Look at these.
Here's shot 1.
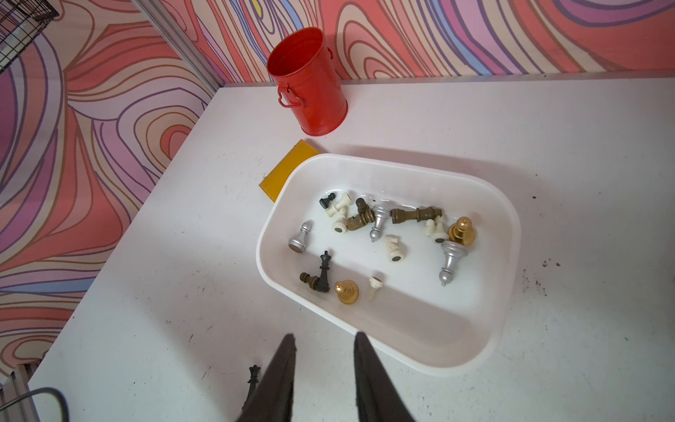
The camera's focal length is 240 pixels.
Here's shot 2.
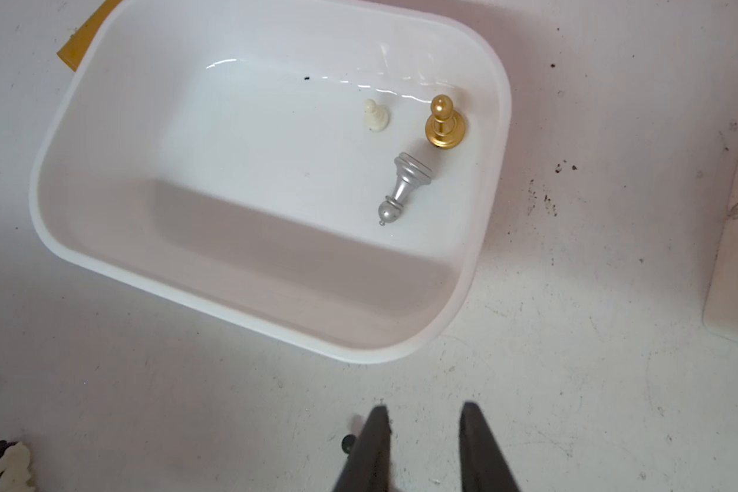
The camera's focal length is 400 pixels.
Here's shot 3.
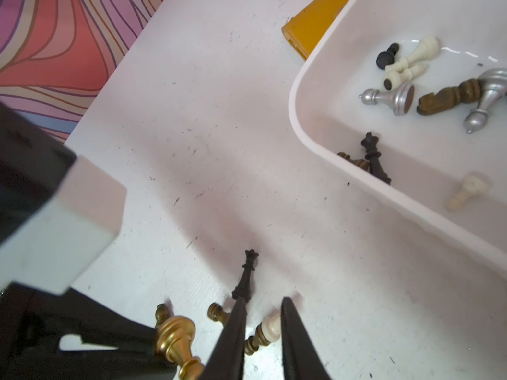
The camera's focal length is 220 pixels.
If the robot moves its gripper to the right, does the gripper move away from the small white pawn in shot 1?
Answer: no
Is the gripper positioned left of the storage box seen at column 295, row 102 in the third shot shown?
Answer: yes
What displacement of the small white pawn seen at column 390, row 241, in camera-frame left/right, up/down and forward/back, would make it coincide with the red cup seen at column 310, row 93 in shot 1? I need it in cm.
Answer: left 10.2 cm, up 20.2 cm, forward 7.2 cm
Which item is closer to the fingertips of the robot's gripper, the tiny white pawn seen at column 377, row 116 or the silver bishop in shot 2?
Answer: the silver bishop
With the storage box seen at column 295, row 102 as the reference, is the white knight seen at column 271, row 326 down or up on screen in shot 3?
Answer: down
